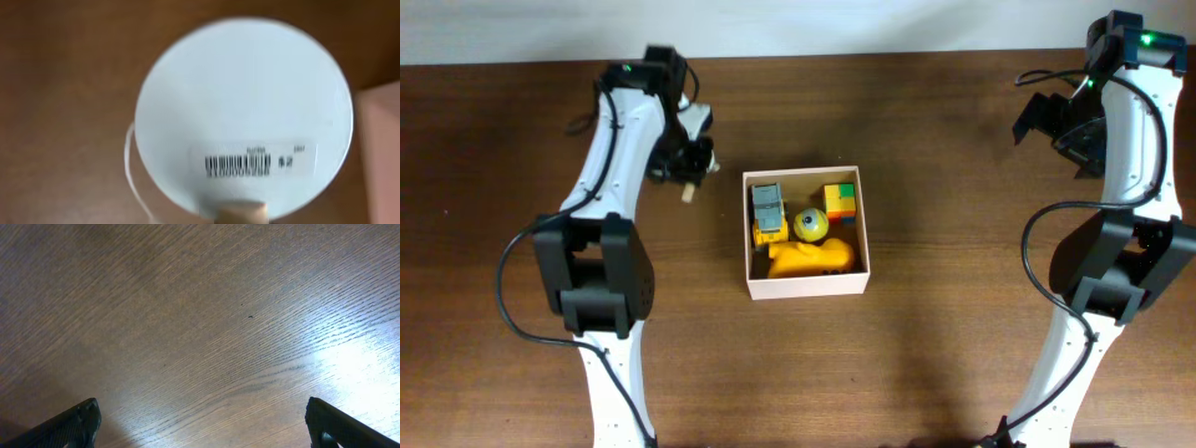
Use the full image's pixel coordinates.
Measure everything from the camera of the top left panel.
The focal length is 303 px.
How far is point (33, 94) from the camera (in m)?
0.154
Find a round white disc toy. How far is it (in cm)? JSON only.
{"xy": [244, 105], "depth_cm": 7.4}
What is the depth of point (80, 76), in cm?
15.2
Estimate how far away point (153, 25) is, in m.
0.146
